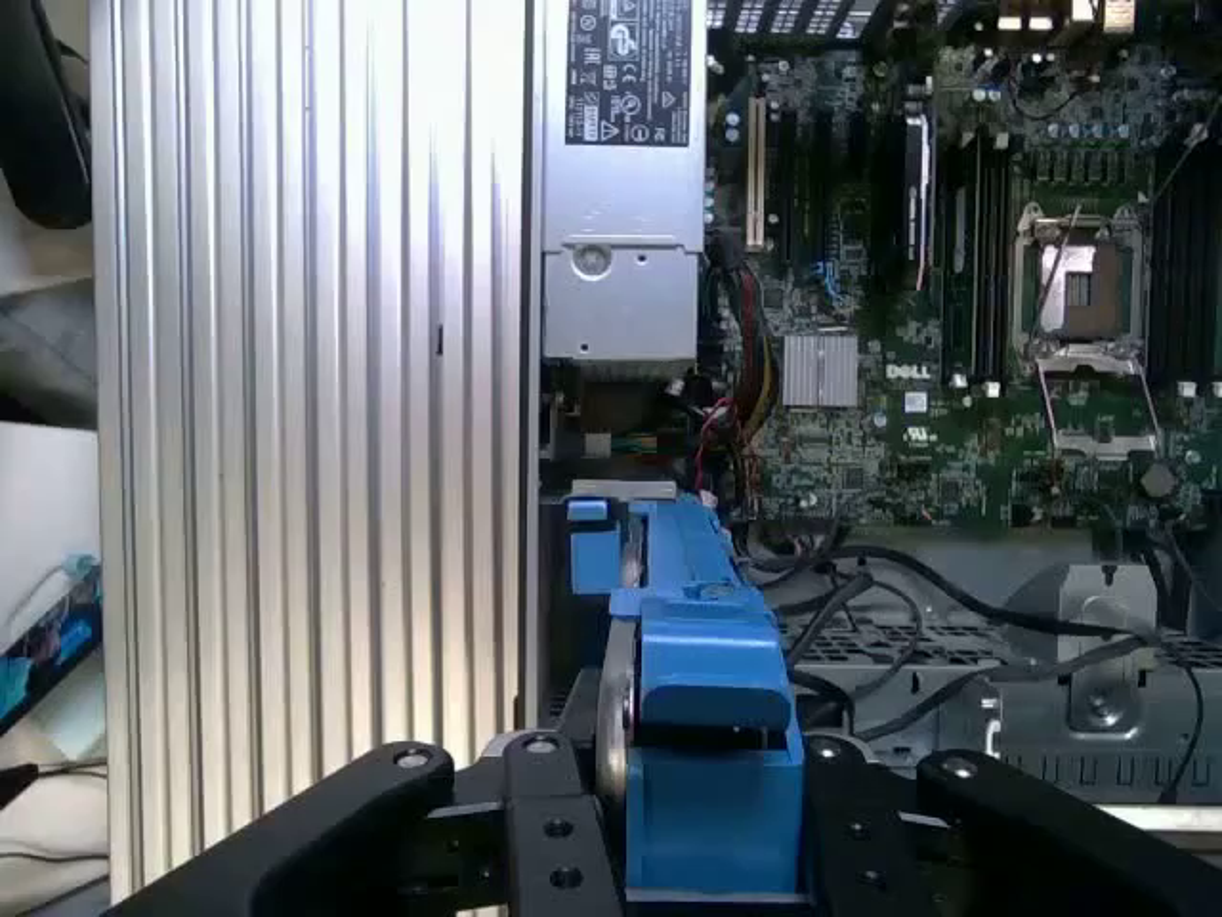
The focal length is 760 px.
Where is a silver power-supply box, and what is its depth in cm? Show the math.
Pixel: (621, 58)
Endpoints: (543, 185), (701, 187)
Apparent size = √((701 − 543)² + (187 − 185)²) = 158 px
Real size ≈ 6.4 cm
Distance = focal length × real size ÷ apparent size = 760 × 6.4 ÷ 158 = 30.8 cm
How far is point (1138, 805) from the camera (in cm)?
37.2
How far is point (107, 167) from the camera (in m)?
0.466
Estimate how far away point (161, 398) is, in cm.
47.1
